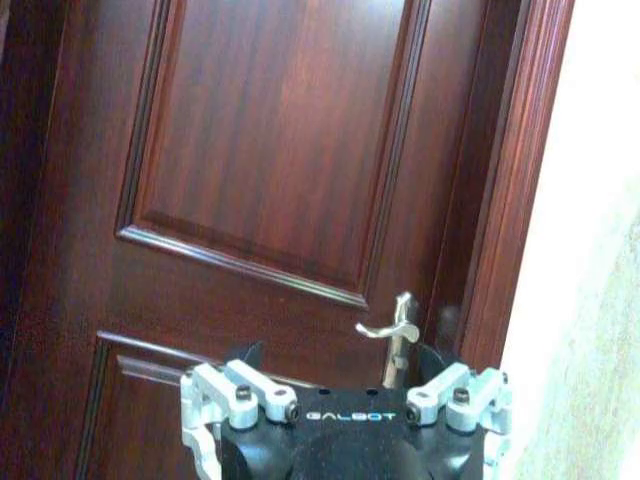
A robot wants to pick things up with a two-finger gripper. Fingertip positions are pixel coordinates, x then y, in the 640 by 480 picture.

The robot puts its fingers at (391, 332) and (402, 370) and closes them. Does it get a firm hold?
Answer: No

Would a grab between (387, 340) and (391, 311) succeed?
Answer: Yes

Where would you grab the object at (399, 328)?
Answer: [[376, 338], [385, 312]]

